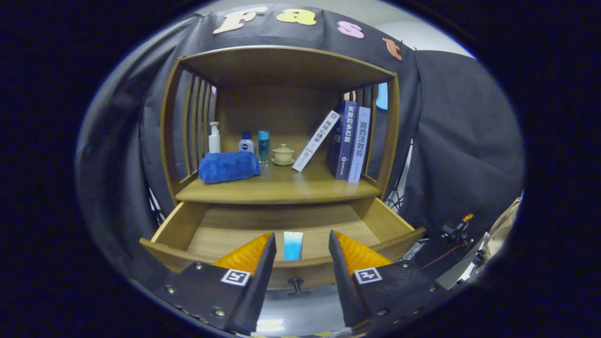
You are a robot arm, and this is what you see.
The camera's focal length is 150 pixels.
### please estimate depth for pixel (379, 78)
Roughly 31.6 cm.

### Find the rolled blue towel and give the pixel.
(229, 166)

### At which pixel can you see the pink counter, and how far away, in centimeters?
I can't see the pink counter here.

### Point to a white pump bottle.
(214, 137)

